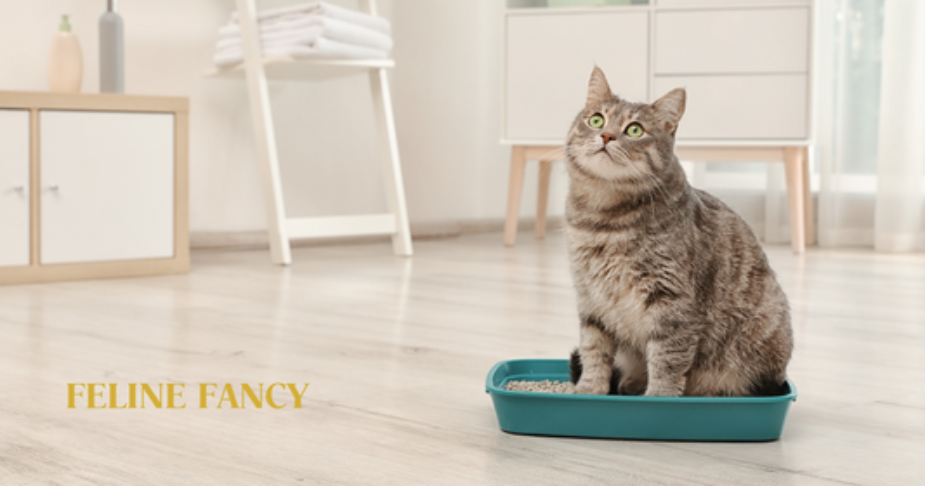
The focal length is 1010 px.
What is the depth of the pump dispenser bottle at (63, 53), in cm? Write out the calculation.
Opposite edges: (65, 14), (65, 92)
Physical size ≈ 17.1 cm
Size in pixels = 92 - 14 = 78 px
Distance = focal length × physical size / size in pixels = 1010 × 17.1 / 78 = 221.4 cm
